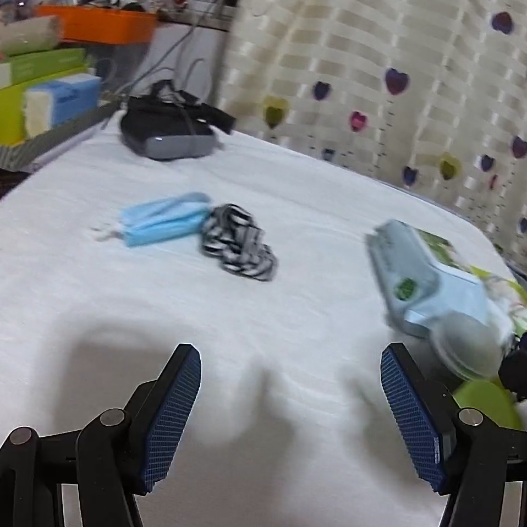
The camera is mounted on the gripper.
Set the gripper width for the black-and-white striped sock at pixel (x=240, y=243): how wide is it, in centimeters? 5.2
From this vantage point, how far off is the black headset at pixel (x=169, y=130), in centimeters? 41.5
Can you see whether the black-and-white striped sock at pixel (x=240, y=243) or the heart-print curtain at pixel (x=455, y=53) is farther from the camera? heart-print curtain
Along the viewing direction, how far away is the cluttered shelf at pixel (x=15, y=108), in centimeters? 33.7
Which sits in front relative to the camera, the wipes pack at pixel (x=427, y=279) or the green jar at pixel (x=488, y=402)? green jar
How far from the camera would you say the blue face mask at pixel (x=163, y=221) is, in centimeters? 28.8
